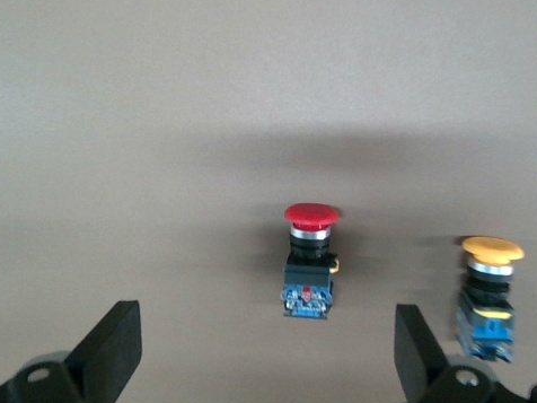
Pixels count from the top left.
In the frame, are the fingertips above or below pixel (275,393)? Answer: above
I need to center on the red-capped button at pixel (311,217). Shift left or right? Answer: right
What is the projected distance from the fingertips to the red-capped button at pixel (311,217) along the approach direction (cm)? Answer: about 14.1cm
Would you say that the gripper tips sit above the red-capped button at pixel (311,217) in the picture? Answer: no
